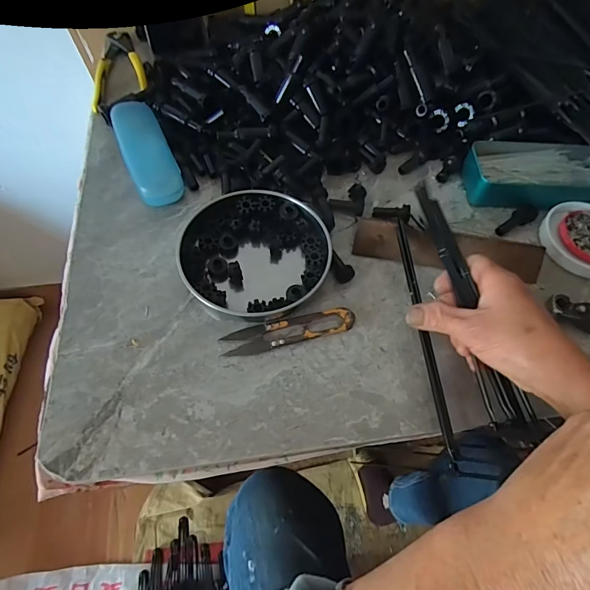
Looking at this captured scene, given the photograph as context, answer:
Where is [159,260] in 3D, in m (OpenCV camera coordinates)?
(-0.133, -0.034, 0.405)

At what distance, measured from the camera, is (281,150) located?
485mm

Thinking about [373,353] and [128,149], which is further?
[128,149]

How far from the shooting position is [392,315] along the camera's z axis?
38.1 centimetres

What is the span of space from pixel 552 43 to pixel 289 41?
0.325 m

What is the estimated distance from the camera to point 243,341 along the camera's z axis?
0.361 meters

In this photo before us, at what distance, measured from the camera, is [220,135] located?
1.519ft

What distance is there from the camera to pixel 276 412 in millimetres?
331

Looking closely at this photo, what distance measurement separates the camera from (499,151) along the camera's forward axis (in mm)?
462

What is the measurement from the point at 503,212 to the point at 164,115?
402mm

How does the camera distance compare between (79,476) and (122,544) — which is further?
(122,544)

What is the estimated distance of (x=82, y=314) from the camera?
0.369 meters

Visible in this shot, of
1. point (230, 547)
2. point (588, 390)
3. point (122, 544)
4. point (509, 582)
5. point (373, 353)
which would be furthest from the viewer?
point (122, 544)

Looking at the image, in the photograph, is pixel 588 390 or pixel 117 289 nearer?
pixel 588 390

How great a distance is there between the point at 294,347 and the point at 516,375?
0.172 meters

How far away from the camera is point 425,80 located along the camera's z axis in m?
0.489

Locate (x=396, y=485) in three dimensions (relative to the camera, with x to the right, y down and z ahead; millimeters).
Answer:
(217, 408, 878)

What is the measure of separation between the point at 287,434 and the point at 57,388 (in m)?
0.191

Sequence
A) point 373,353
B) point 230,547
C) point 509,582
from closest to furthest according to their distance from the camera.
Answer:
point 509,582
point 373,353
point 230,547

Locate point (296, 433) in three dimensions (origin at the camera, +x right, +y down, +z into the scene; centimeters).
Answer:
(0.1, 11.0, 32.4)

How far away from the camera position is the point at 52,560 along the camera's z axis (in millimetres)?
912

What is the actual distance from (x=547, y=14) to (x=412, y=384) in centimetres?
51.4

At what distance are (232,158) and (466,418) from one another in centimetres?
35.7
